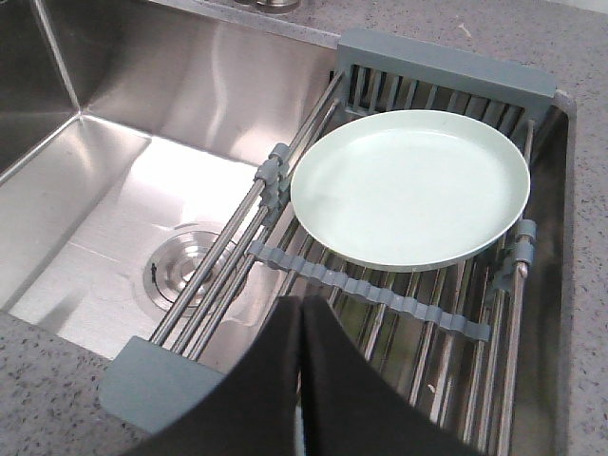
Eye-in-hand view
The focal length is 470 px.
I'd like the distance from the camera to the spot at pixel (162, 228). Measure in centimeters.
around 53.3 cm

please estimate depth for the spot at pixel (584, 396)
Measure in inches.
around 9.1 in

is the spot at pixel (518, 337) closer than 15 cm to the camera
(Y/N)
N

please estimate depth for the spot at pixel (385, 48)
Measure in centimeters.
around 42.9 cm

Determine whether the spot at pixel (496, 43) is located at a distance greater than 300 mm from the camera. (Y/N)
Y

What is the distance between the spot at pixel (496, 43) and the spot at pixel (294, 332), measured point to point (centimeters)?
around 44.8 cm

